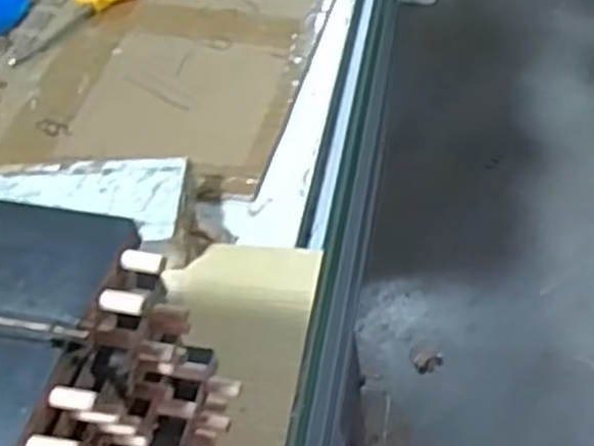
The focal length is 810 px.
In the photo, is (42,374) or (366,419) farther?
(366,419)

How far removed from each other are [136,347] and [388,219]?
1.313 m

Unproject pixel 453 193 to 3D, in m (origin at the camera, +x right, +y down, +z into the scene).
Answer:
(0.341, -0.065, 1.718)

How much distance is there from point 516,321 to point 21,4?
3.322 feet

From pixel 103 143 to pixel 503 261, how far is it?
1.046m

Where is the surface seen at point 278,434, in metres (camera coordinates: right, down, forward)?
(-0.010, 0.134, 0.523)

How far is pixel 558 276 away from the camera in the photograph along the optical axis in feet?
5.032

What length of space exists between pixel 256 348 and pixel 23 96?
0.350 meters

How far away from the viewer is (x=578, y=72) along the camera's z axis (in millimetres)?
1911

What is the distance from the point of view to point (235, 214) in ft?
2.170

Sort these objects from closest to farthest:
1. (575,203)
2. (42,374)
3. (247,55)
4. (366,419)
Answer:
(42,374), (247,55), (366,419), (575,203)

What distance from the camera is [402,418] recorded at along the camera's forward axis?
55.98 inches

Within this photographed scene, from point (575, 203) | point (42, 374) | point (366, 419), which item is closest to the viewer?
point (42, 374)

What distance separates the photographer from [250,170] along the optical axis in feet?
2.267

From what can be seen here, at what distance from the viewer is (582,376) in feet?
4.505

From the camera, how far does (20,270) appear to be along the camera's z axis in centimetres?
36.1

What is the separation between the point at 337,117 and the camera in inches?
28.98

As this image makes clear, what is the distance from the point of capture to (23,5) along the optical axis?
2.812 ft

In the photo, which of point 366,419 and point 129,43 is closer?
point 129,43

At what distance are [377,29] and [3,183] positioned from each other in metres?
0.418

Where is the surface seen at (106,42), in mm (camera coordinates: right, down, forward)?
(-173, -169, 790)

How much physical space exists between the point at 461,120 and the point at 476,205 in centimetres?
24.5

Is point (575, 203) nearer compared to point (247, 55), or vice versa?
point (247, 55)
